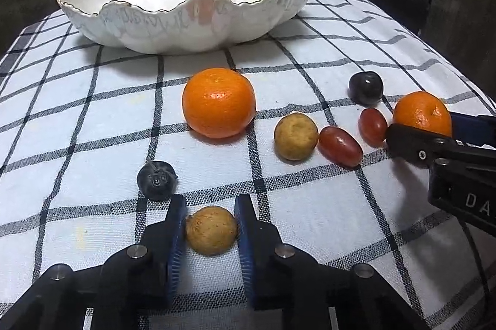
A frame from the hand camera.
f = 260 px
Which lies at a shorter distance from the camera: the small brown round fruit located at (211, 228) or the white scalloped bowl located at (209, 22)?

the small brown round fruit

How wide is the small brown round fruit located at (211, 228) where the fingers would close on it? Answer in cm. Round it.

approx. 2 cm

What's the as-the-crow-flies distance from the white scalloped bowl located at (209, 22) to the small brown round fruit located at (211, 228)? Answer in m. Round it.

approx. 0.14 m

